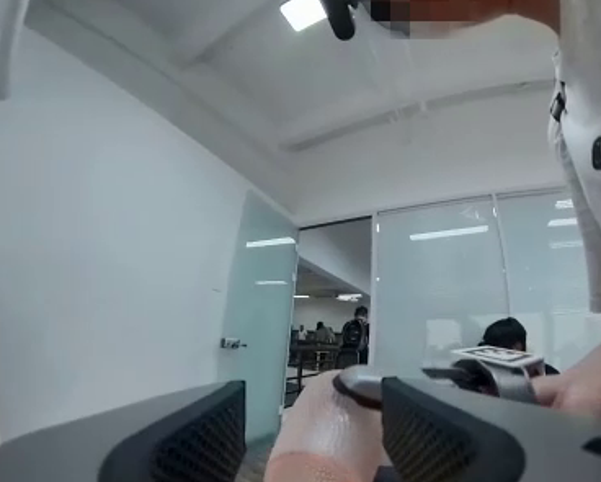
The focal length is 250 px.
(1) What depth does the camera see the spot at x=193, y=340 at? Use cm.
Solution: 154.8 cm
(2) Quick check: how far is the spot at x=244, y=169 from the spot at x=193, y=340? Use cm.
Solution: 160.7 cm
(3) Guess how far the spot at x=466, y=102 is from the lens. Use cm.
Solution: 210.0 cm
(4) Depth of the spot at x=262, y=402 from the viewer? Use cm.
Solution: 191.0 cm
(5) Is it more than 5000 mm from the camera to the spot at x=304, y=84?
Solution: no
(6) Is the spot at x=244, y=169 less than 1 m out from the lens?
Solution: no
